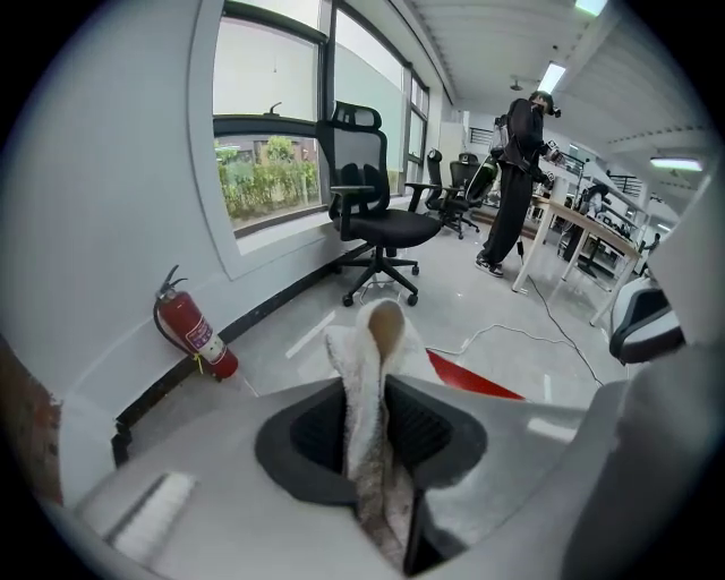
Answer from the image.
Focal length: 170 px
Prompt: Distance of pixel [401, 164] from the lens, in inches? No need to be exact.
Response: Looks like 88 inches.

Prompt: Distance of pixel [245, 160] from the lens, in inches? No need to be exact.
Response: About 30 inches from the camera.

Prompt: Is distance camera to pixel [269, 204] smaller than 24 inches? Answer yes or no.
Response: No.

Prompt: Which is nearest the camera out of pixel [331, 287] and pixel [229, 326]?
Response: Pretty sure it's pixel [229, 326].

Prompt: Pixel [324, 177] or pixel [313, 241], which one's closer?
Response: Looks like pixel [313, 241].

